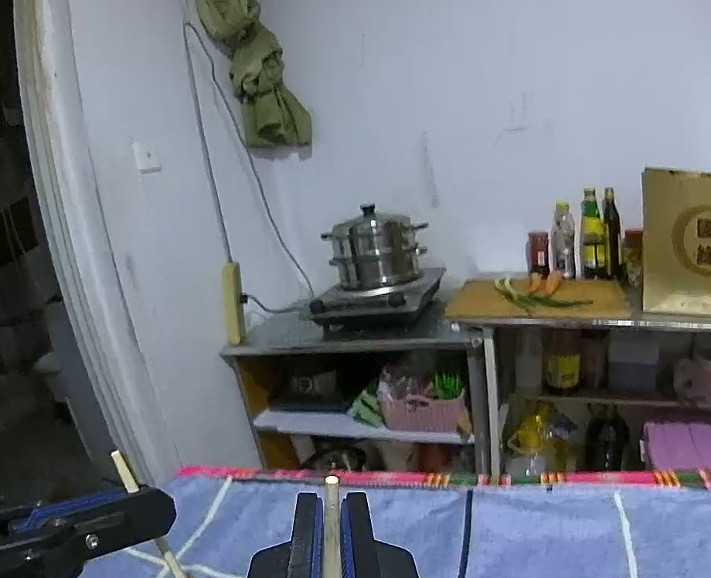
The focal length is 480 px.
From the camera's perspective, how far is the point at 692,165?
1.132 meters

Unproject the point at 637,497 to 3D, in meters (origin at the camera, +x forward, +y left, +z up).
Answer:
(0.404, -0.306, -0.202)

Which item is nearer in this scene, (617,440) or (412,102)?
(617,440)

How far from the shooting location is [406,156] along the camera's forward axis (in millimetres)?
1510

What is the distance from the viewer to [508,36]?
1.278 meters

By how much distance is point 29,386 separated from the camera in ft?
9.321

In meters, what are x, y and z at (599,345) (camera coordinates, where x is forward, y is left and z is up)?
(1.254, -0.712, -0.134)

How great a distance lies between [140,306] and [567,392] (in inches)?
48.09

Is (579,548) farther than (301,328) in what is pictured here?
No

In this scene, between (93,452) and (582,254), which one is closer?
(582,254)

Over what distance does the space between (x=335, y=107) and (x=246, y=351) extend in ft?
2.886

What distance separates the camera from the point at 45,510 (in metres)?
0.130

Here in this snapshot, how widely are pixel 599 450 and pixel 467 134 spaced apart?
107.0cm

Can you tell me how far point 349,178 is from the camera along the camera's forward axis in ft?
5.259

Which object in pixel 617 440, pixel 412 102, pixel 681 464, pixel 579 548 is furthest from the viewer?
pixel 412 102

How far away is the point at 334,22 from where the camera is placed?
4.837 feet

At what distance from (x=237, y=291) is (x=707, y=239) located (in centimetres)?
121.9

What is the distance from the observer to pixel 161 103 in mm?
1206

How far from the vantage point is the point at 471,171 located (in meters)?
1.437

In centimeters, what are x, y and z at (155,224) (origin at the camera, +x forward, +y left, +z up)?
(116.7, 51.4, 18.6)

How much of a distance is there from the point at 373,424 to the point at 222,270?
62.2cm

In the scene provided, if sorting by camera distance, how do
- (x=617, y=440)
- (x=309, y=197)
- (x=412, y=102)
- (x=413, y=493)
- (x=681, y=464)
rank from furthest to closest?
(x=309, y=197) → (x=412, y=102) → (x=617, y=440) → (x=681, y=464) → (x=413, y=493)

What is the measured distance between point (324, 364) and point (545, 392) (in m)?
0.680
